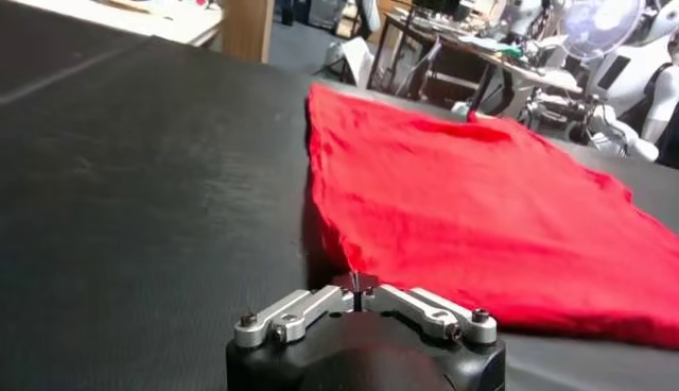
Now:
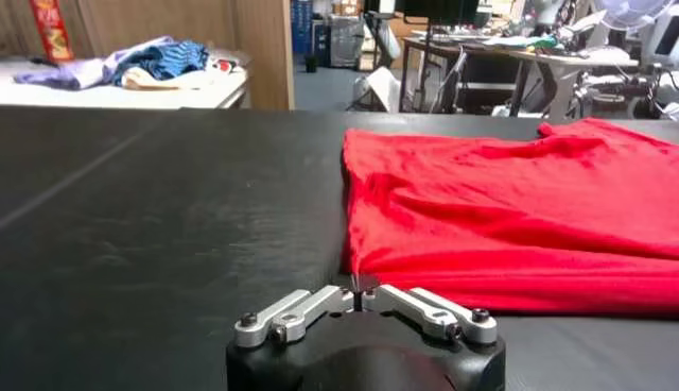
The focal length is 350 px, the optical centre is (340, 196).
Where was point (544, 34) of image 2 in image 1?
[513, 43]
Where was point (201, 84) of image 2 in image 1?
[174, 14]
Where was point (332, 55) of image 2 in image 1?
[311, 12]
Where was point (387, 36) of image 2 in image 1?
[370, 6]
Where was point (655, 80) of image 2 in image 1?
[591, 109]
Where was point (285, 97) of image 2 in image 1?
[260, 48]
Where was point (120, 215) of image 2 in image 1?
[91, 133]
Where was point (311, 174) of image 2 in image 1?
[279, 131]
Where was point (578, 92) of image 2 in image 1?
[530, 106]
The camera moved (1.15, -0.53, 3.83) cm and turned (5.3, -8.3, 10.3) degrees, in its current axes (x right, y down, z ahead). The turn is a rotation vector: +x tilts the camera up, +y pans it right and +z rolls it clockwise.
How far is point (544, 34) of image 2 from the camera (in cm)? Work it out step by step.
In image 1: (513, 43)
Lens distortion: small
Without the rotation = (513, 43) rotated by (-5.3, 8.3, -10.3) degrees = (543, 36)
Parallax in y = 36 − 34 = 2 px, too small to triangulate
Estimated depth ≈ 250.5 cm
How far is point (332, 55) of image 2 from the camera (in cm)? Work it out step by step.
In image 1: (311, 12)
Lens distortion: small
Without the rotation = (311, 12) rotated by (-5.3, 8.3, -10.3) degrees = (334, 56)
Parallax in x = 334 − 332 = 2 px, too small to triangulate
Estimated depth ≈ 617.9 cm
